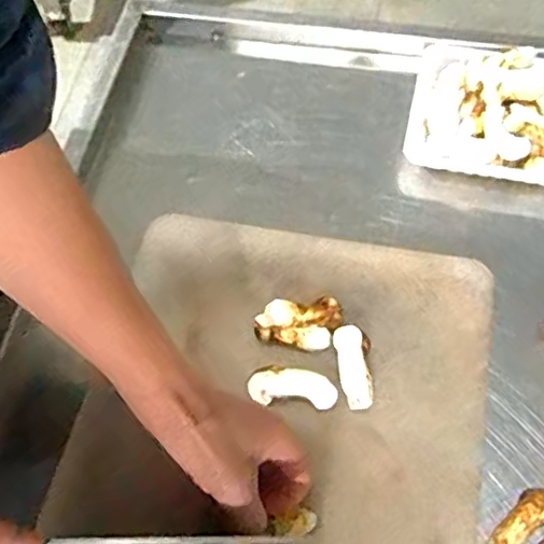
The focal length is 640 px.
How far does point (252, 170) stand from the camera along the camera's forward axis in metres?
0.598

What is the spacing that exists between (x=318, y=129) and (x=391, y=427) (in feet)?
0.978

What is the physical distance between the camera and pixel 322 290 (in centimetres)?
51.6

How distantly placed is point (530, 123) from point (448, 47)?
137mm

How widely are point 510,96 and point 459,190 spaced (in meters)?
0.088

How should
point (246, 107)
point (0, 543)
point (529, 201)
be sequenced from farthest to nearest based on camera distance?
1. point (246, 107)
2. point (529, 201)
3. point (0, 543)

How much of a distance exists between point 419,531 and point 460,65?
40.9 cm

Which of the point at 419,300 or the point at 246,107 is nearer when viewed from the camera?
the point at 419,300

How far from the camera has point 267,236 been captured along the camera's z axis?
548 mm

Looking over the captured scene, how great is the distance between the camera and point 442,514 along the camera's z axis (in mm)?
419

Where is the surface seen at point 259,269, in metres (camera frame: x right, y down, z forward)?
(-0.010, -0.001, 0.527)

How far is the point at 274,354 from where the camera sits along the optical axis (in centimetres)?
48.8

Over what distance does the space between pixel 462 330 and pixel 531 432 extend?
0.091 meters

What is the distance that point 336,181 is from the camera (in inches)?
23.00

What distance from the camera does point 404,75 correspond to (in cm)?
63.3

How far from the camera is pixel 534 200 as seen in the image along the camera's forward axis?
574 mm

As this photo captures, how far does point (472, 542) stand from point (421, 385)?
114 mm

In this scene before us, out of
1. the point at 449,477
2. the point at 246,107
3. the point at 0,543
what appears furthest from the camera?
the point at 246,107

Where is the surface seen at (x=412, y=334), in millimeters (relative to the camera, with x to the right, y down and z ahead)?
(108, 49, 490)

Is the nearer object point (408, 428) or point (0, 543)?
point (0, 543)

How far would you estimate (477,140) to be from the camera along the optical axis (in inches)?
21.86

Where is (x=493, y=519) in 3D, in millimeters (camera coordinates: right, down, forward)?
(149, 166, 413)

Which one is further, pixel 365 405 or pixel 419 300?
pixel 419 300
